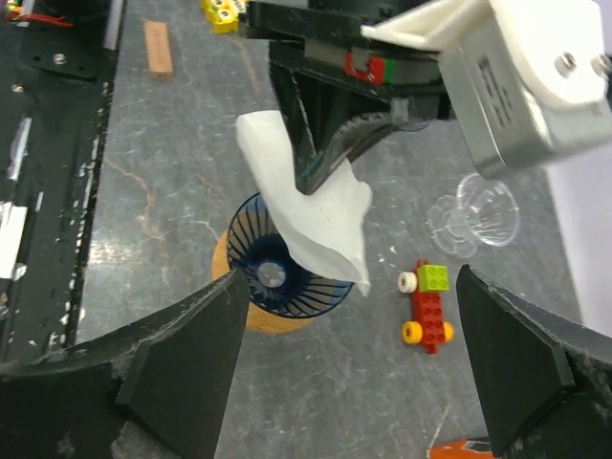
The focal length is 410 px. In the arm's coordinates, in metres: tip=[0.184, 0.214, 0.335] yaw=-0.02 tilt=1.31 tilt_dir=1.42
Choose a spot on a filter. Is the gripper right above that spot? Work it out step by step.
Filter: at (315, 211)
Spot straight below the gripper: (216, 355)
Offset right in the image ~ 0.014 m
Offset up in the image ~ 0.062 m
Image right, in the arm's axes = (cos(yaw), sin(yaw)) = (cos(-0.02), sin(-0.02)) = (1.000, -0.020)
Image up, in the arm's axes = (-sin(yaw), cos(yaw)) = (0.020, 1.000)
Move = offset right * image right + offset up * image up = 0.014 * (1.000, -0.020) + 0.062 * (0.020, 1.000) = (0.015, 0.062) m
Goal = tip + move = (0.184, 0.214) + (0.015, 0.062) = (0.199, 0.276) m
Length of the move = sqrt(0.015**2 + 0.062**2) = 0.064 m
Lined up (within 0.02 m)? 0.064 >= 0.02, so no
